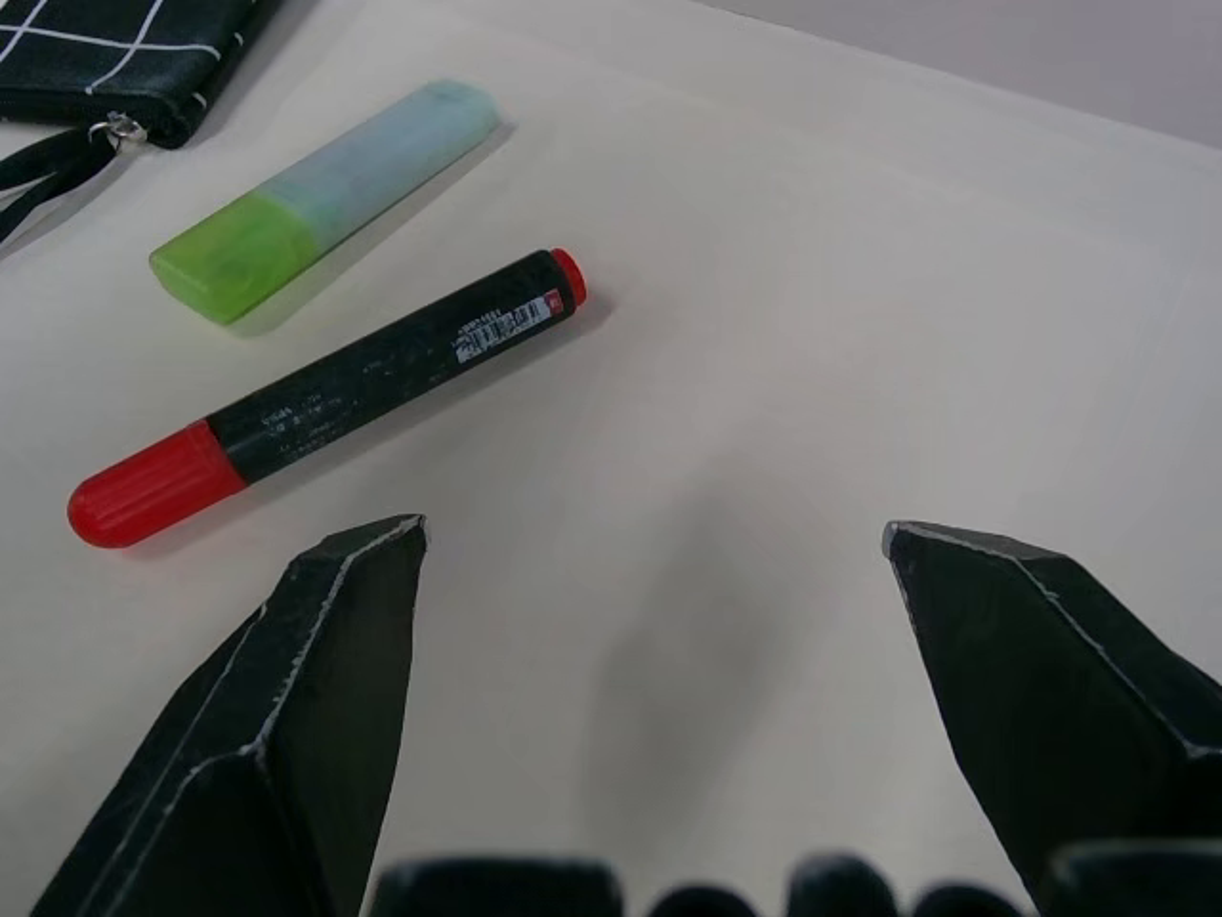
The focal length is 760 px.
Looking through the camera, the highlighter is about 22.3 cm away.
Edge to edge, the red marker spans 1.8 cm.
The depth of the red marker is 18.0 cm.
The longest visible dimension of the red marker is 13.5 cm.
